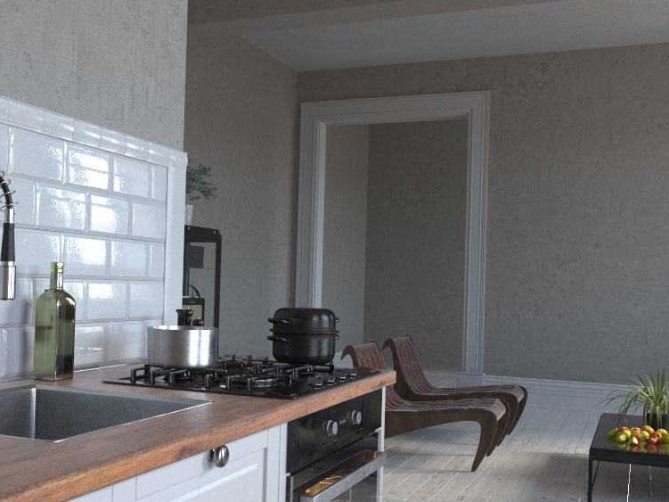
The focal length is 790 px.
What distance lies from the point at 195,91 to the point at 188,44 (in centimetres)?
37

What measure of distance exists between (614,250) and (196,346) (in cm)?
590

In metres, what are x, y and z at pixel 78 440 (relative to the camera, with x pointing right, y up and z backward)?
(-0.39, -0.29, -1.18)

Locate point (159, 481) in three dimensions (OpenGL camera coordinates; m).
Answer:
(-0.27, -0.36, -1.21)

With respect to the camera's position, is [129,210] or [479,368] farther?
[479,368]

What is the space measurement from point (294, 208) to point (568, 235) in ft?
9.06

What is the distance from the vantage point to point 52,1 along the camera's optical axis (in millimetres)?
2056

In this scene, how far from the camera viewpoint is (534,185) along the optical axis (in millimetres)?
7350

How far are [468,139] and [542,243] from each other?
122cm

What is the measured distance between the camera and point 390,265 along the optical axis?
1027 cm

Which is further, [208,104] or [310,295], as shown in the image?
[310,295]

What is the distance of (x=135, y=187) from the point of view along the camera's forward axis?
232cm

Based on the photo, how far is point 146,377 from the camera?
1.95 meters

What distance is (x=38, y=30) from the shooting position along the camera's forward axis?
201cm

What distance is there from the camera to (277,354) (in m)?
2.08

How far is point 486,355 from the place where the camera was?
7428 mm

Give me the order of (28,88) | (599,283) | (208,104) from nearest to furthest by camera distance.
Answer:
(28,88)
(208,104)
(599,283)

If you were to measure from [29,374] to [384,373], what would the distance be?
941 mm

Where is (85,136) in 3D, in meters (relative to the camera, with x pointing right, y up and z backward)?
(-0.67, 0.30, -2.12)

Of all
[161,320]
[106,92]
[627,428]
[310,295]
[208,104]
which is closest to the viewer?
[106,92]

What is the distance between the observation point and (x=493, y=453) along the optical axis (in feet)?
17.3

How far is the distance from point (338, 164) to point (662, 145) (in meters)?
3.76

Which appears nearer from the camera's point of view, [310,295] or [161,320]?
[161,320]
